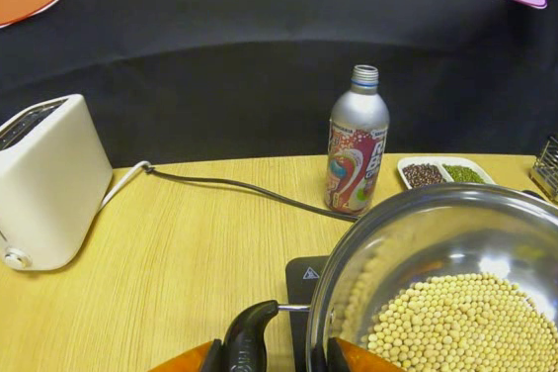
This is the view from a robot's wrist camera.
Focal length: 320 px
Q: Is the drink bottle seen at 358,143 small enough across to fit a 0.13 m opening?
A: Yep
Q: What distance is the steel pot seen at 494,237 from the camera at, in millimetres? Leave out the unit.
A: 217
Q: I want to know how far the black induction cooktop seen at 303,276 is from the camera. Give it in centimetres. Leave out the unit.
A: 28.0
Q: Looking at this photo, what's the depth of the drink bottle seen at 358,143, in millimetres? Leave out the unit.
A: 294
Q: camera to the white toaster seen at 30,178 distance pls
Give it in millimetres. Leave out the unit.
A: 228
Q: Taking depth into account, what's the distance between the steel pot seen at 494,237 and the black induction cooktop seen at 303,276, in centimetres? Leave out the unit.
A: 17.1
